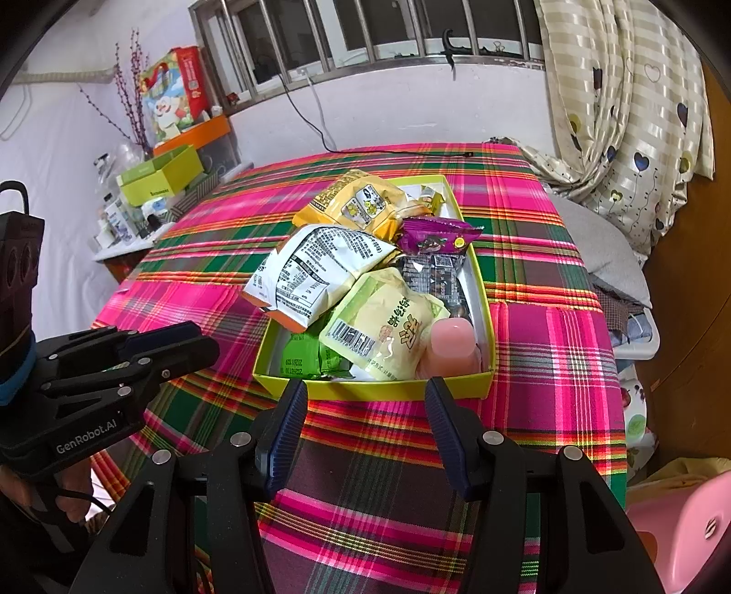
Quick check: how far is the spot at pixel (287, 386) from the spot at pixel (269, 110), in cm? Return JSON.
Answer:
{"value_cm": 96.0}
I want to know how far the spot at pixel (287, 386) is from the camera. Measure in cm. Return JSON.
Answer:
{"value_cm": 10.2}
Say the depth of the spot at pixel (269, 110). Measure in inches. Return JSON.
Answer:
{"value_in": 28.0}
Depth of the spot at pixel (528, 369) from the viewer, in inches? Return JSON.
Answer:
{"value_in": 6.6}
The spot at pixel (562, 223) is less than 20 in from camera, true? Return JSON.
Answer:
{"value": true}
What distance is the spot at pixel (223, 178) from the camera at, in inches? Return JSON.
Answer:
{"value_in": 30.0}
